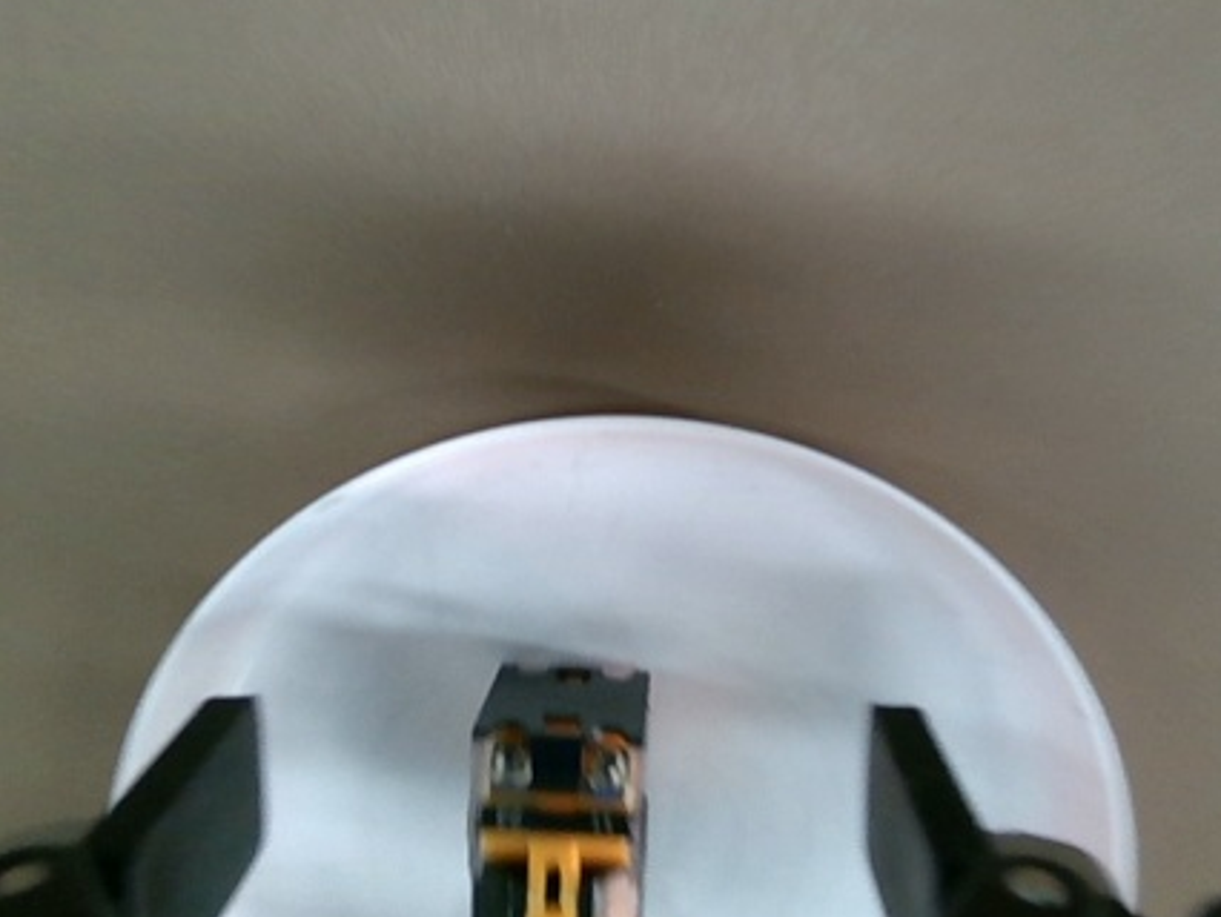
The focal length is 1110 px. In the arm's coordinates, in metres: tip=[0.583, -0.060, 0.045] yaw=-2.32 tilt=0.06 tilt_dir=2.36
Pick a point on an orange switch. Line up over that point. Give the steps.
Orange switch: pixel (557, 832)
Spot straight below the gripper: (586, 614)
Gap right in the picture ≈ -0.004 m
Gap up in the picture ≈ -0.021 m
Picture right, in the arm's axes = (cos(yaw), sin(yaw)) = (cos(-2.32), sin(-2.32)) = (-0.681, -0.732)
Picture up, in the arm's axes = (-sin(yaw), cos(yaw)) = (0.732, -0.681)
Move = gap right × picture right + gap up × picture up = -0.004 × (-0.681, -0.732) + (-0.021) × (0.732, -0.681) = (-0.013, 0.017) m
Target = tip + move = (0.583, -0.060) + (-0.013, 0.017) = (0.570, -0.043) m
Length of the move = √((-0.013)² + 0.017²) = 0.021 m
Lined up before the move (within 0.02 m)? 0.021 ≥ 0.02, so no
